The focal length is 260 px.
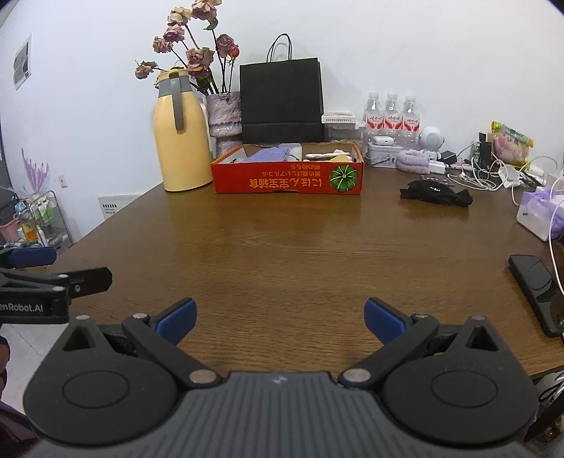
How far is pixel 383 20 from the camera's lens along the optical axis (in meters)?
0.579

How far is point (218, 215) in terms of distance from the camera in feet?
1.587

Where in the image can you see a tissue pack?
(539, 214)

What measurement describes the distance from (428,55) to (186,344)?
967 millimetres

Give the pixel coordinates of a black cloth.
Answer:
(437, 191)

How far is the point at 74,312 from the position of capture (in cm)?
26.3

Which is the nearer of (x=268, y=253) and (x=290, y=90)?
(x=268, y=253)

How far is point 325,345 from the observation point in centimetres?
22.6

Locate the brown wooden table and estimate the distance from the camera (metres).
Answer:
(282, 253), 0.360 metres

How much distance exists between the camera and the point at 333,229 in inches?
16.12

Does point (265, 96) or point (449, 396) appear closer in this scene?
point (449, 396)

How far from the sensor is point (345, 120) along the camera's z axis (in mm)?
659

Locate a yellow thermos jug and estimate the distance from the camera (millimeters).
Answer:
(182, 131), 553 millimeters

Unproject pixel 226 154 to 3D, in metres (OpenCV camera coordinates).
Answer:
(-0.140, -0.204, 0.624)

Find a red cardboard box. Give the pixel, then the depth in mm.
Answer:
[287, 179], 534 mm

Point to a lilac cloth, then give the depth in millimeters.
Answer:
[270,154], 623 millimeters

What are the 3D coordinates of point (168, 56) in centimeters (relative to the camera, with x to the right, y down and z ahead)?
(-44.4, -70.2, 77.6)

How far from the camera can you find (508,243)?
334 millimetres

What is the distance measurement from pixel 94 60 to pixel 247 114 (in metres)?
0.935

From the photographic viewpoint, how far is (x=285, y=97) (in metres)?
0.700

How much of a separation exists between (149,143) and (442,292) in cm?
115.7

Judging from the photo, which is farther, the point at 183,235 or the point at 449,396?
the point at 183,235

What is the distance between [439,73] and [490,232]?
599 mm
